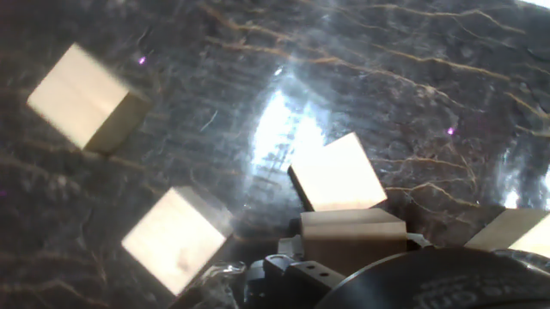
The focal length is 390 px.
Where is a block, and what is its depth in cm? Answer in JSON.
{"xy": [88, 104], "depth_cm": 25.6}
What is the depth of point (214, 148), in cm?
30.7
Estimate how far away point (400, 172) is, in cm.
30.8
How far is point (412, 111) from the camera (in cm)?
31.1
